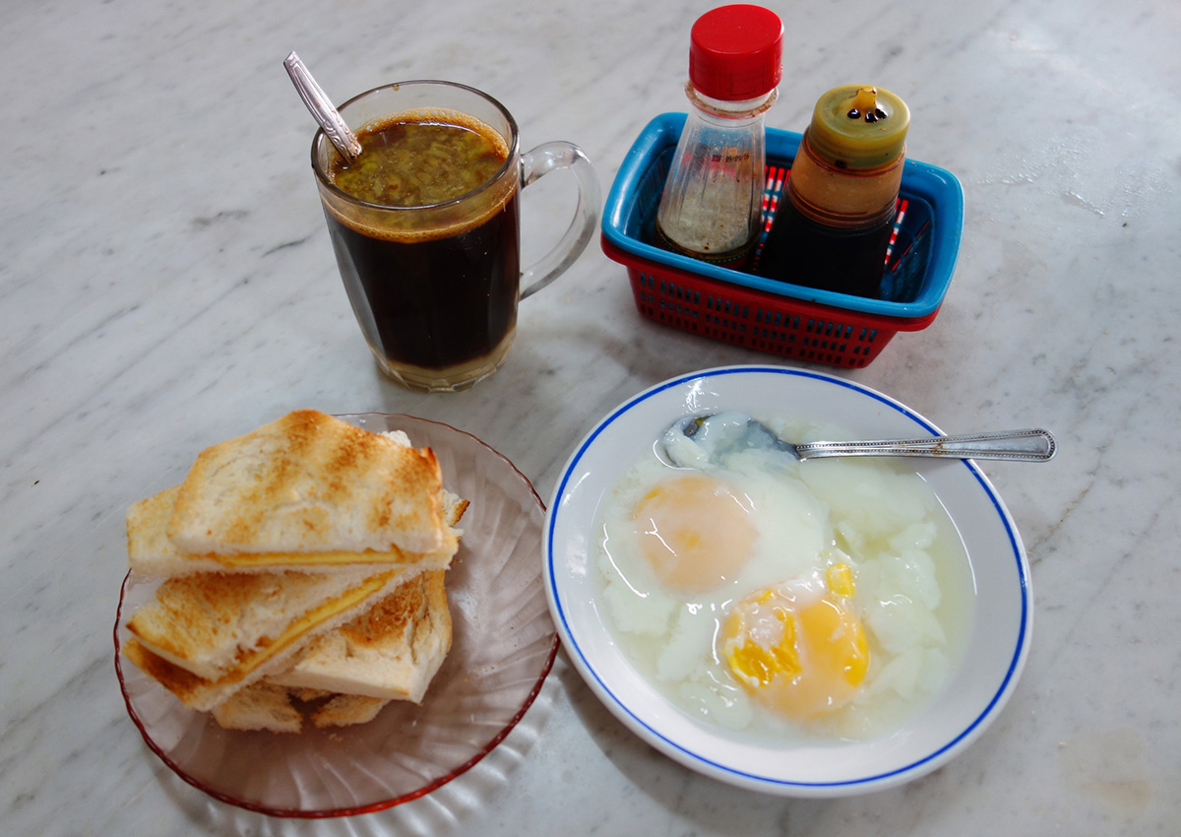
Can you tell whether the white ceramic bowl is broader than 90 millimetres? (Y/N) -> Y
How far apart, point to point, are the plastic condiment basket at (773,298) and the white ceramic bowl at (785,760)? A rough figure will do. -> about 179 millimetres
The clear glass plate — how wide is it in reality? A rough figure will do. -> about 137 millimetres
